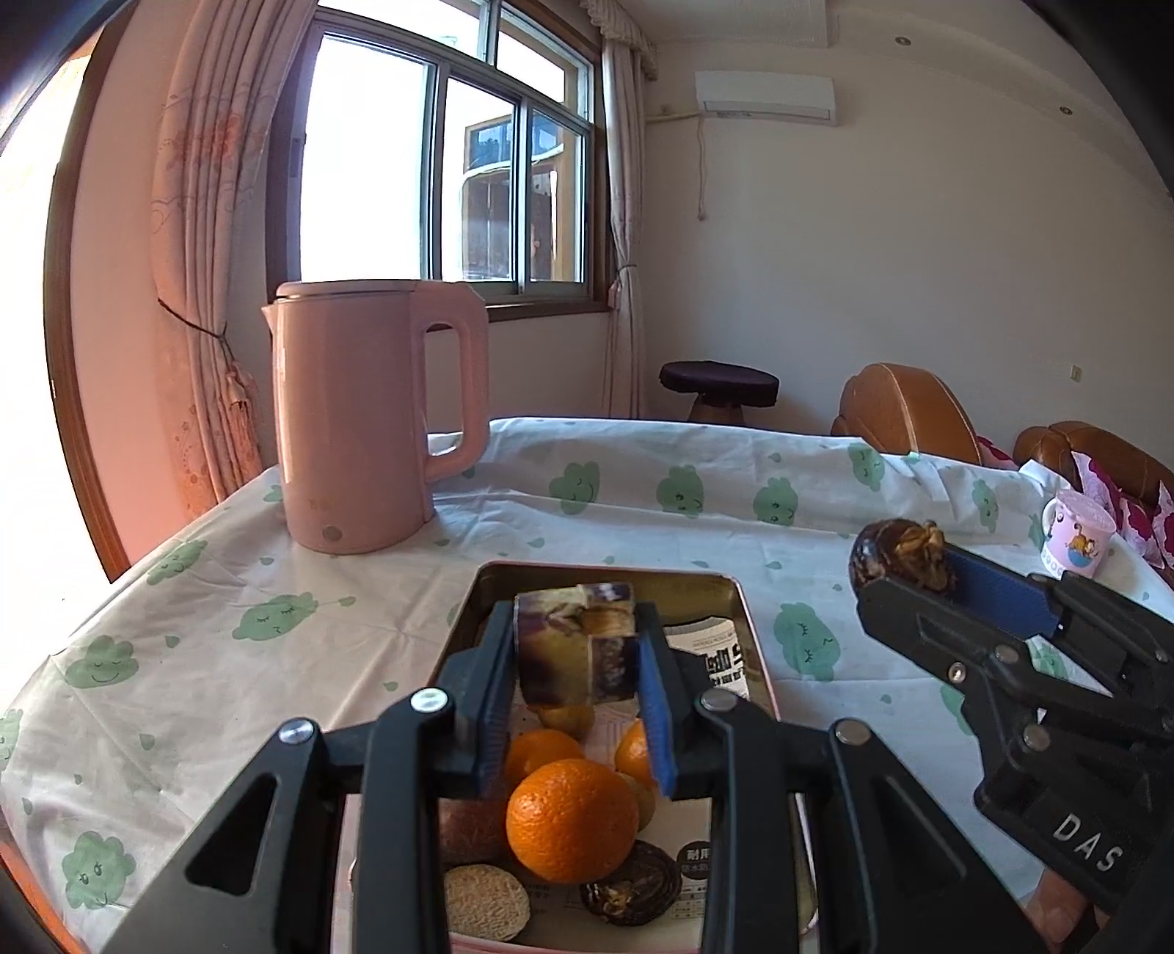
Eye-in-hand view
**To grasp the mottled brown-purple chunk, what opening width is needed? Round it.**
1 inch

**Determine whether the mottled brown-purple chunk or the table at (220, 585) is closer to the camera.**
the mottled brown-purple chunk

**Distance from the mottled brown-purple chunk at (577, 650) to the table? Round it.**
12 inches

